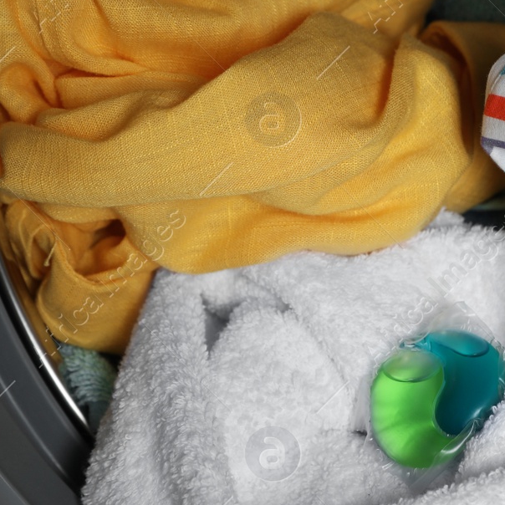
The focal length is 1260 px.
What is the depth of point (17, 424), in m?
0.385
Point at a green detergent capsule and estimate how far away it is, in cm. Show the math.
Position in the image: (434, 396)
Endpoints: (384, 450), (487, 342)
Apparent size = sqrt((487 - 384)^2 + (450 - 342)^2) = 149 px
Physical size: about 4.4 cm
Depth = focal length * physical size / apparent size = 1260 * 4.4 / 149 = 37.2 cm
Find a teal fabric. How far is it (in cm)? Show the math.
Position in the image: (88, 380)
Endpoints: (72, 344), (99, 423)
Apparent size = sqrt((99 - 72)^2 + (423 - 344)^2) = 83 px
Physical size: about 2.7 cm
Depth = focal length * physical size / apparent size = 1260 * 2.7 / 83 = 41.0 cm
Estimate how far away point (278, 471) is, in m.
0.384
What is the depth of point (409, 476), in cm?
37.8
